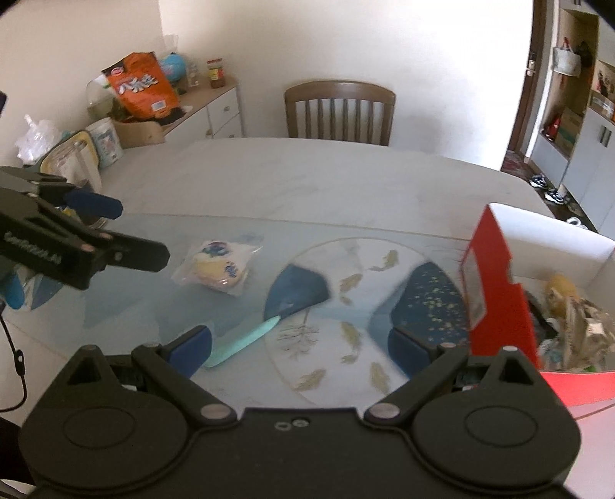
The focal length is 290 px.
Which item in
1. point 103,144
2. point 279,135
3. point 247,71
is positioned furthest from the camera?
point 279,135

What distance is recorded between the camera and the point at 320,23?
85.1cm

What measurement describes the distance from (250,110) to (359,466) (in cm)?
140.4

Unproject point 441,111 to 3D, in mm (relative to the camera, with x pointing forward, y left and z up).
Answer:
(1033, -621, 672)

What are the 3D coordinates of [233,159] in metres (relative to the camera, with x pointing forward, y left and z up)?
(0.585, 0.149, 0.226)

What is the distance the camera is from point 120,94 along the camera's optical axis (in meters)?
0.615

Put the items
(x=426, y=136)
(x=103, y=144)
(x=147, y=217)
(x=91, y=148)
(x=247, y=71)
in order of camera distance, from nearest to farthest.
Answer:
(x=147, y=217) → (x=91, y=148) → (x=103, y=144) → (x=247, y=71) → (x=426, y=136)

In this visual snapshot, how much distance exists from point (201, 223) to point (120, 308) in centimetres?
18.7

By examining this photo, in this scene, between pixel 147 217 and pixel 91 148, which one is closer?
pixel 147 217

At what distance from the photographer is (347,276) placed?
35.7 cm

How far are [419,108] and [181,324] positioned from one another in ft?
4.079

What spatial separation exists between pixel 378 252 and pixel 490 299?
0.170m

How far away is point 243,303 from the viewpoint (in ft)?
1.095

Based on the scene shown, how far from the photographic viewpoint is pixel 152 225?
17.51 inches

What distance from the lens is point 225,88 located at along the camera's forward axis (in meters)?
1.039

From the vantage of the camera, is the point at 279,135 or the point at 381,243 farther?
the point at 279,135

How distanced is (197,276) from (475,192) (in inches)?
20.59

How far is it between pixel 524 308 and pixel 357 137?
1.154m

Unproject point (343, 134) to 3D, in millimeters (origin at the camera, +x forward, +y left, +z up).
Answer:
(1173, -184, 566)

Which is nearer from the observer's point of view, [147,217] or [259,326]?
[259,326]

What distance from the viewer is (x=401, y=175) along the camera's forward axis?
0.519 m

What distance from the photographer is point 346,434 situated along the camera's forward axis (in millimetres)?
50

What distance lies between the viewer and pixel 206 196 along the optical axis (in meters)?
0.492
